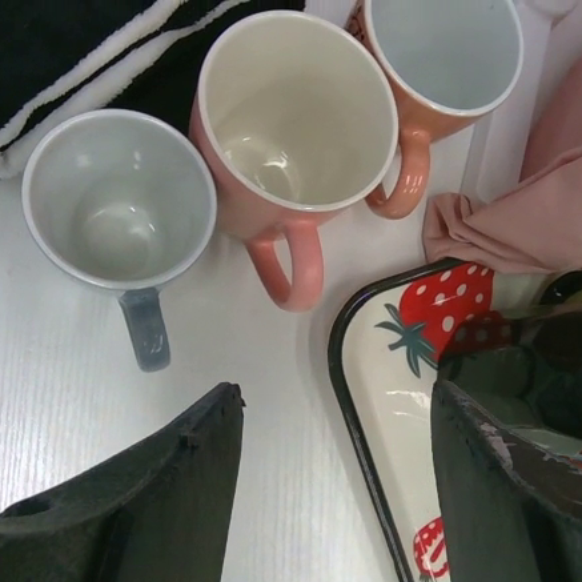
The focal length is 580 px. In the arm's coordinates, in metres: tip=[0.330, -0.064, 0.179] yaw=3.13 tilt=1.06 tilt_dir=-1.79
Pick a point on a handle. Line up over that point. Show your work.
Handle: pixel (393, 205)
Where the gripper would land: (231, 399)
Offset right in the picture ≈ 0.062 m
Offset up in the picture ≈ 0.089 m
Picture right, in the arm's axes = (cos(yaw), sin(yaw)) = (cos(3.13), sin(3.13)) = (-1.000, 0.012)
Picture up, in the arm's axes = (-sin(yaw), cos(yaw)) = (-0.012, -1.000)
Move = offset right · picture right + offset up · picture up = 0.062 · (-1.000, 0.012) + 0.089 · (-0.012, -1.000) = (-0.063, -0.088) m
Goal = tip + move = (0.330, -0.064) + (-0.063, -0.088) = (0.267, -0.152) m
Length of the move = √((-0.063)² + (-0.088)²) = 0.108 m
Lined up already (within 0.02 m)? 0.108 ≥ 0.02, so no
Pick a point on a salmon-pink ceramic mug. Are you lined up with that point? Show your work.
Salmon-pink ceramic mug: pixel (296, 105)
Where the gripper would land: (231, 399)
Offset right in the picture ≈ 0.020 m
Offset up in the picture ≈ 0.141 m
Picture right, in the arm's axes = (cos(yaw), sin(yaw)) = (cos(3.13), sin(3.13)) = (-1.000, 0.012)
Picture up, in the arm's axes = (-sin(yaw), cos(yaw)) = (-0.012, -1.000)
Move = offset right · picture right + offset up · picture up = 0.020 · (-1.000, 0.012) + 0.141 · (-0.012, -1.000) = (-0.022, -0.141) m
Goal = tip + move = (0.330, -0.064) + (-0.022, -0.141) = (0.308, -0.205) m
Length of the move = √((-0.022)² + (-0.141)²) = 0.143 m
Lined up (within 0.02 m)? 0.143 ≥ 0.02, so no
